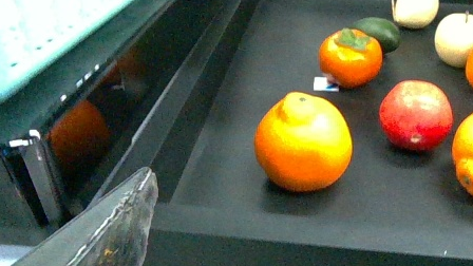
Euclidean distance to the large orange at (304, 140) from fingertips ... 28.2 cm
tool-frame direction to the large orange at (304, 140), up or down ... down
